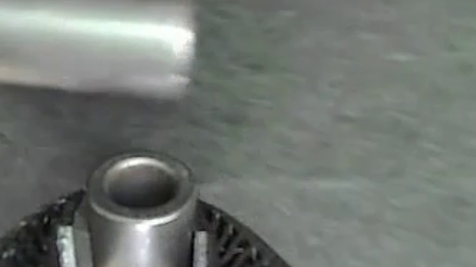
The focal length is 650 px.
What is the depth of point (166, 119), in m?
0.127
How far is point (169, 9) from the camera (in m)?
0.105
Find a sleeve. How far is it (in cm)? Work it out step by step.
Pixel: (142, 254)
Opposite edges: (93, 262), (205, 241)
Size in pixels = sqrt((205 - 93)^2 + (262 - 241)^2) = 114 px
True size: about 2.1 cm
Depth = focal length * true size / size in pixels = 650 * 2.1 / 114 = 12.0 cm
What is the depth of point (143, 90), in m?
0.111
